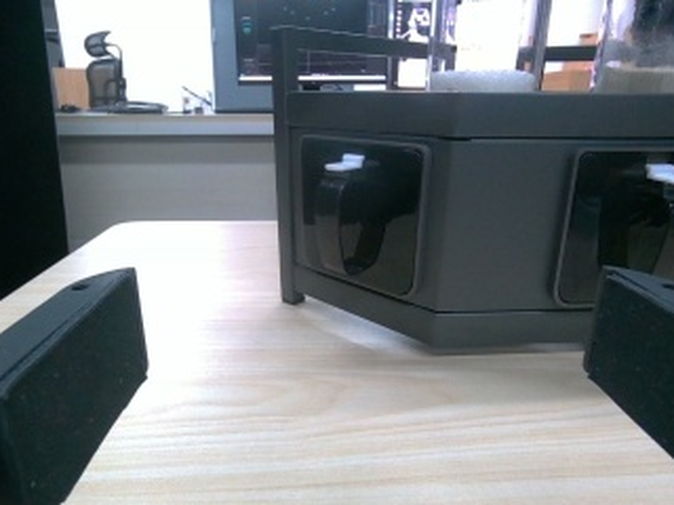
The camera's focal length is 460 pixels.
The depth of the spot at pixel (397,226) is 25.0 cm.
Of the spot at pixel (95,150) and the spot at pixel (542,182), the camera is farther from the spot at pixel (95,150).
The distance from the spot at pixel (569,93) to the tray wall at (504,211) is 6.2 cm.
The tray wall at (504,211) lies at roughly 23.4 cm from the camera.
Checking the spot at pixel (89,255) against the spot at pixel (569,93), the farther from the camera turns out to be the spot at pixel (89,255).
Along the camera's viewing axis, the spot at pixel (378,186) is 25.1 cm out.
